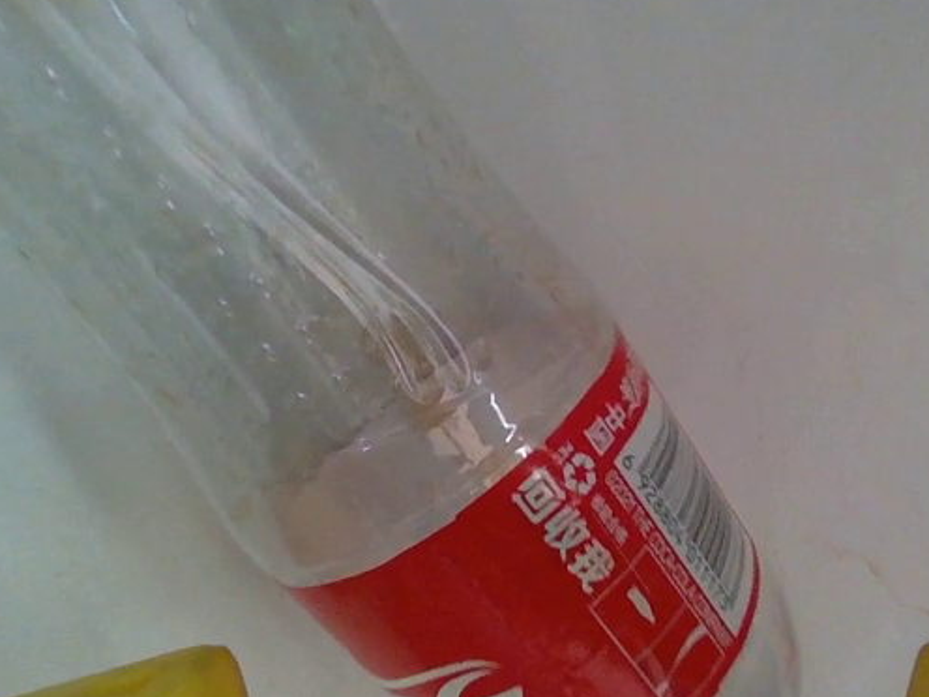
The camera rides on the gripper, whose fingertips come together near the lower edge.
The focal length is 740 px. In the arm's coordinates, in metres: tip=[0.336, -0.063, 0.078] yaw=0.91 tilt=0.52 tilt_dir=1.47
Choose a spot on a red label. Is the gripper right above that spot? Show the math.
Red label: at (562, 626)
Where the gripper would land: (573, 679)
Gap right in the picture: about -0.003 m
Gap up in the picture: about 0.008 m
Picture right, in the arm's axes = (cos(yaw), sin(yaw)) = (cos(0.91), sin(0.91)) = (0.614, 0.790)
Picture up, in the arm's axes = (-sin(yaw), cos(yaw)) = (-0.790, 0.614)
Move = gap right * picture right + gap up * picture up = -0.003 * (0.614, 0.790) + 0.008 * (-0.790, 0.614) = (-0.008, 0.003) m
New position = tip + move = (0.336, -0.063) + (-0.008, 0.003) = (0.328, -0.060) m
Distance to move = sqrt((-0.008)^2 + 0.003^2) = 0.009 m
Lined up (within 0.02 m)? 0.009 < 0.02, so yes
